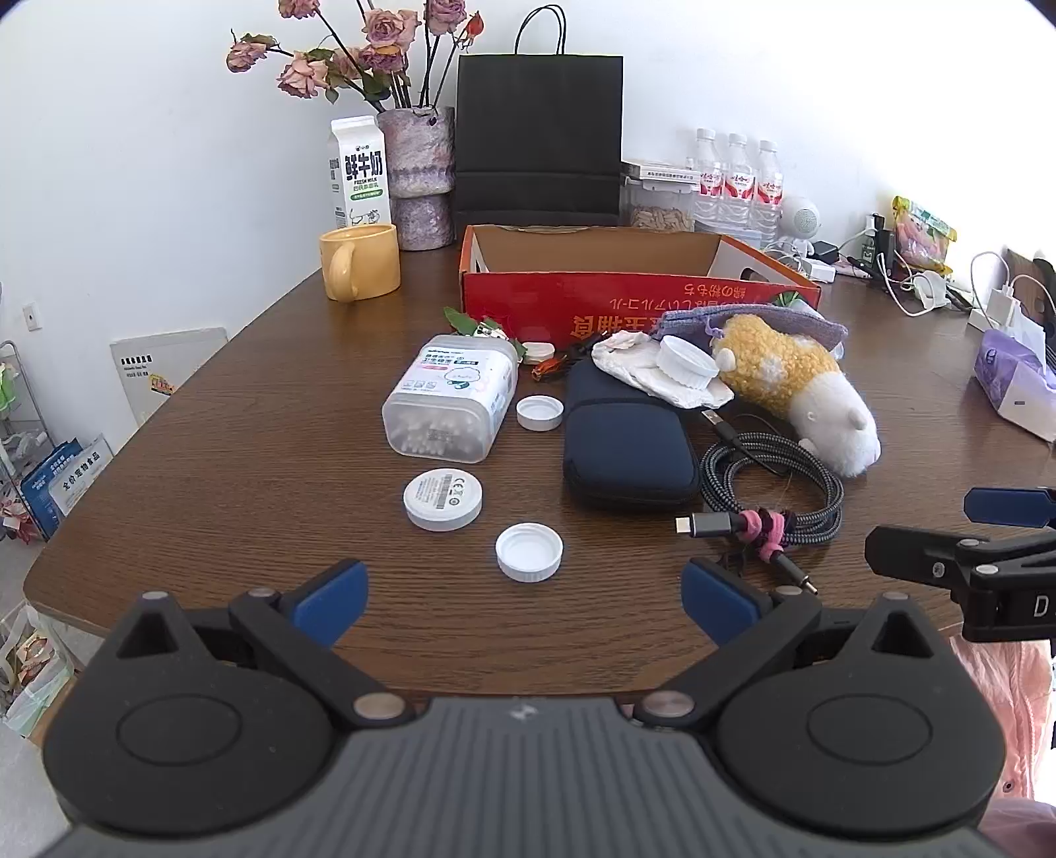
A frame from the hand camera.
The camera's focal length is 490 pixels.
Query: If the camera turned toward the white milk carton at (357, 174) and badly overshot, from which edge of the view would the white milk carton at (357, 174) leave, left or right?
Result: Right
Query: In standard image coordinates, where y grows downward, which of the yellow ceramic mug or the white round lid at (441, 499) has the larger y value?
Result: The white round lid
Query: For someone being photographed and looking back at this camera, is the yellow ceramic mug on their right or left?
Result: Right
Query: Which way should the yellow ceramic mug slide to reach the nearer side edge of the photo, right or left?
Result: Left
